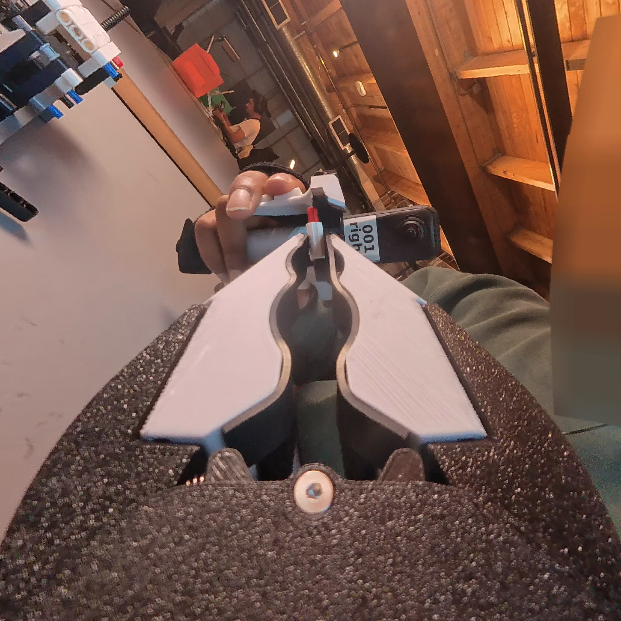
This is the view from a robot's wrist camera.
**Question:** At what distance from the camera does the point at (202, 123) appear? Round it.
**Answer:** 112 centimeters.

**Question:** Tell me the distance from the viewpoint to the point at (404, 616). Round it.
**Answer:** 4 centimeters.

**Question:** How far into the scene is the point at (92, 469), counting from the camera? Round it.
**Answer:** 6 centimeters.

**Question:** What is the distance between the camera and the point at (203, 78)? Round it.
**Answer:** 259 centimeters.

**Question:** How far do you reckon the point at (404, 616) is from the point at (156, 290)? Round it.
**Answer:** 28 centimeters.

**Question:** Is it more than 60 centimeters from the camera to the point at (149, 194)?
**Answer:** Nope.

